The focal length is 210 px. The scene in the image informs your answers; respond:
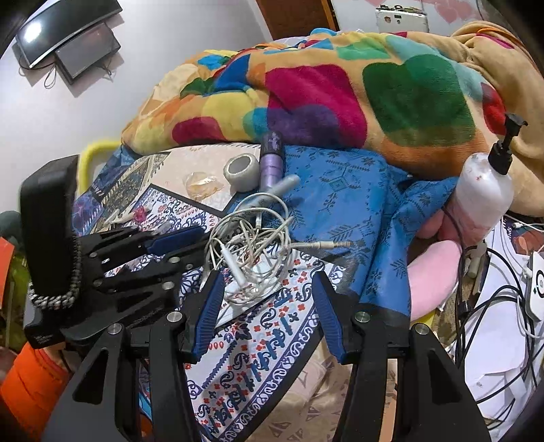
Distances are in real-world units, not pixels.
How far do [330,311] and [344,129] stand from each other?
0.702 feet

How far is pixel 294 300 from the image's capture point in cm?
14.0

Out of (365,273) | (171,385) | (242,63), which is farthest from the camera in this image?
(242,63)

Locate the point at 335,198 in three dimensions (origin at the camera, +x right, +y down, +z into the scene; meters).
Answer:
(0.060, -0.024, 0.174)

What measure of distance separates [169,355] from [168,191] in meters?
0.27

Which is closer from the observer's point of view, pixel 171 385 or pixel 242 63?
pixel 171 385

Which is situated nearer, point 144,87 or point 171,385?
point 171,385

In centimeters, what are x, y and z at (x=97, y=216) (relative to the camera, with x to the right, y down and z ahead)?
(-40.0, -2.1, 37.5)

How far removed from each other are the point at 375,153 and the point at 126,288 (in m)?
0.26

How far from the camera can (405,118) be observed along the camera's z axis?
18.5 centimetres

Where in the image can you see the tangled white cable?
(252, 245)

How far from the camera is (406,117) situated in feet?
0.60

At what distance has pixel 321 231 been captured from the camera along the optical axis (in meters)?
0.16

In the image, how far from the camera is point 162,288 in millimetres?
115

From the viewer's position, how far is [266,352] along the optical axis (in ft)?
0.41

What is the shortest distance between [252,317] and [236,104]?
330 millimetres

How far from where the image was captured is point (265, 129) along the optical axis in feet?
0.97

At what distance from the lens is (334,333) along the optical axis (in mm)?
74
